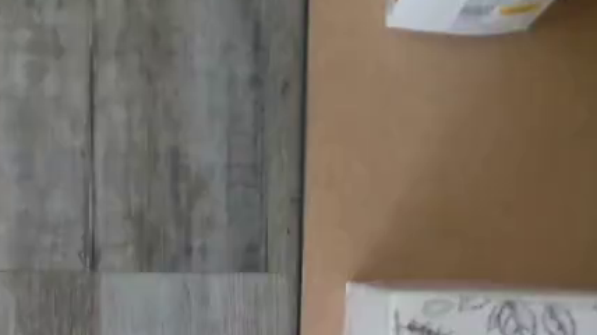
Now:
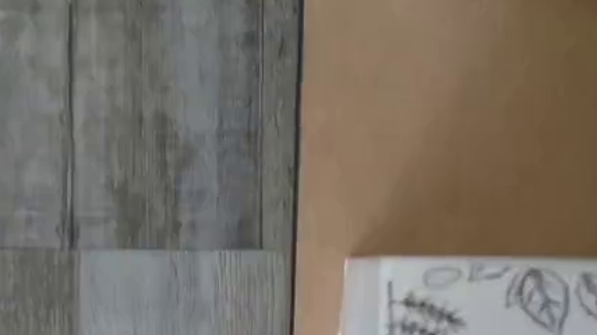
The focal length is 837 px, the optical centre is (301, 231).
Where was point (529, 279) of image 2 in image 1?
[505, 309]
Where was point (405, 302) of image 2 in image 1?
[408, 327]
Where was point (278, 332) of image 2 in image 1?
out of view
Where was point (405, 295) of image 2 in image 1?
[408, 321]
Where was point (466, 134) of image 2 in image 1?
[453, 171]
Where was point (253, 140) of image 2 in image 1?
[258, 172]
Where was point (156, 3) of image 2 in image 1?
[170, 47]
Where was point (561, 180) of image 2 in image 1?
[537, 212]
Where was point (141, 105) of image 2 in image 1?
[156, 140]
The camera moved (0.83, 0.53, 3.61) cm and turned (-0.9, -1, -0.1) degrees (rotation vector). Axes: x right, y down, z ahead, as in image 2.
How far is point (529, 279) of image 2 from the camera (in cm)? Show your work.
Match in image 1: (505, 309)
Lens distortion: small
Corrected for the turn = (505, 309) rotated by (0.9, 1, 0.1) degrees = (520, 296)
Shift in y = 296 - 279 = 17 px
Pixels from centre = 296 - 231 = 65 px
Depth = (focal length * move down - pixels from centre * move ahead) / shift = (837 * 0.53 - 65 * 3.61) / 17 = (443.61 - 234.65) / 17 = 208.96 / 17 = 12.3 cm
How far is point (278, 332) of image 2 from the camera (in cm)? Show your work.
Match in image 1: out of view, so can't triangulate
Depth ≈ 37.9 cm
